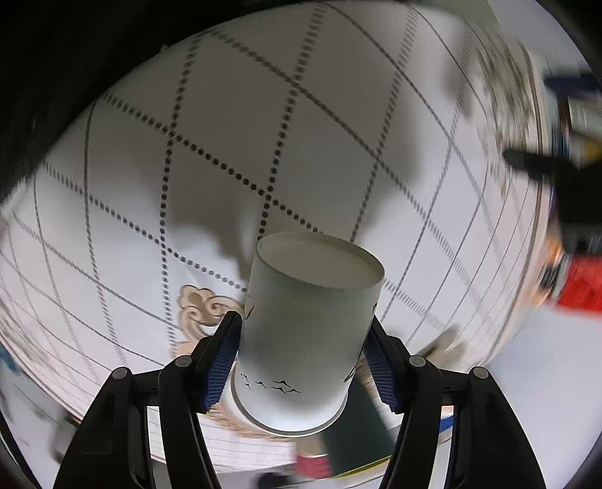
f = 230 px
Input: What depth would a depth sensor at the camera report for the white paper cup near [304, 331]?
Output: ~76 millimetres
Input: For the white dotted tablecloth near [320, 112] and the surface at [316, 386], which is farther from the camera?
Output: the white dotted tablecloth near [320, 112]
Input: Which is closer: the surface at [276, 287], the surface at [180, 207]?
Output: the surface at [276, 287]
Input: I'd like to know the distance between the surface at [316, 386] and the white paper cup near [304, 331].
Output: ~29 millimetres
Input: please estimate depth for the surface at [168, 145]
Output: ~98 millimetres
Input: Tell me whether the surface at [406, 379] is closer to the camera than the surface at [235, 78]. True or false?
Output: true
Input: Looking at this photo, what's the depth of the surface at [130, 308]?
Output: ~133 millimetres
